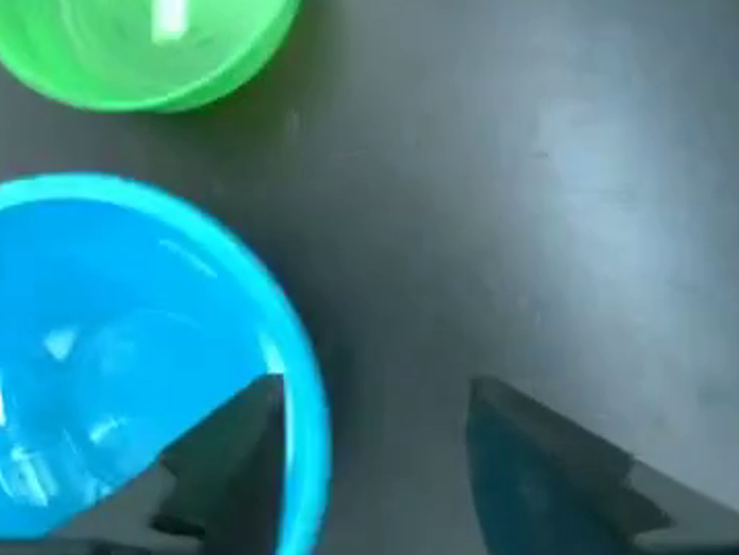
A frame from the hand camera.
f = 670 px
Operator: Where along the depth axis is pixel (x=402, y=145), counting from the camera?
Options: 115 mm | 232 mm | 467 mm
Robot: 232 mm
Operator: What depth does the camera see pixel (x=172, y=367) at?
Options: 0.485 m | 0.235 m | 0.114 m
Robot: 0.235 m
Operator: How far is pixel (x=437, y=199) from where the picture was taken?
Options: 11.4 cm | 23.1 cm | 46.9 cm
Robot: 23.1 cm
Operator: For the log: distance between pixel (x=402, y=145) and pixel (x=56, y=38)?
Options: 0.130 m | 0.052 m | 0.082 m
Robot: 0.130 m
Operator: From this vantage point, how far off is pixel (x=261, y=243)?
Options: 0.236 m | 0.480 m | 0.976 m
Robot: 0.236 m
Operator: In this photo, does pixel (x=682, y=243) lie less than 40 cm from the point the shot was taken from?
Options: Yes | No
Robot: Yes
